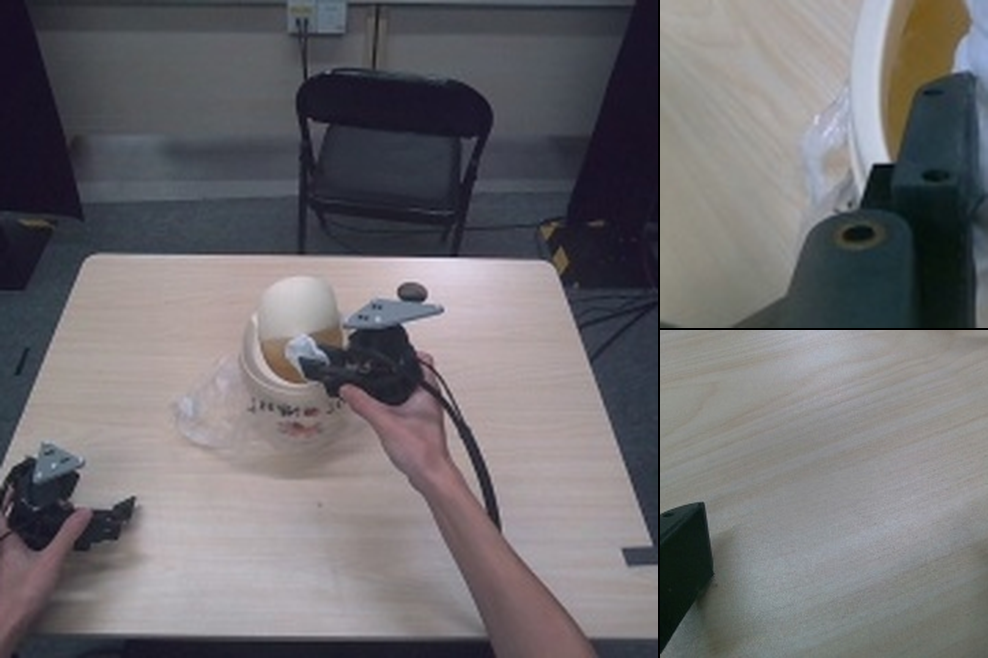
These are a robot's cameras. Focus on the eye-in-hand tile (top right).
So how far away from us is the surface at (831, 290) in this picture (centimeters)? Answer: That's 6.5 centimeters.
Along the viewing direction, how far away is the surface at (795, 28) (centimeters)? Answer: Close to 41.0 centimeters.
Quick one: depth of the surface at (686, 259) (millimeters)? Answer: About 331 millimeters from the camera.
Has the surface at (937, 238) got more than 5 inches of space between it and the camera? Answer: No.
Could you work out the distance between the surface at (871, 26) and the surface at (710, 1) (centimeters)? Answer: It's about 32.8 centimeters.
